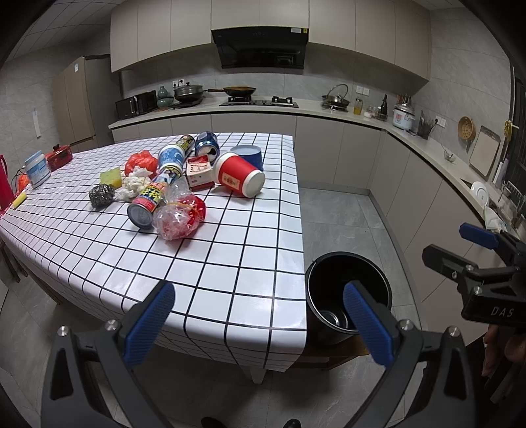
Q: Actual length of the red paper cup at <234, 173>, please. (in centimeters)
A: 9.6 centimeters, roughly.
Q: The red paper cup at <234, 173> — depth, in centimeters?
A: It's about 33.4 centimeters away.
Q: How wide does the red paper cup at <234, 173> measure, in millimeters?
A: Maybe 56 millimeters.
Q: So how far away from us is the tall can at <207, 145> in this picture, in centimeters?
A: The depth is 43.8 centimeters.
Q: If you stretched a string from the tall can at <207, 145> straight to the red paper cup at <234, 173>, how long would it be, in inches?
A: It comes to 6.4 inches.
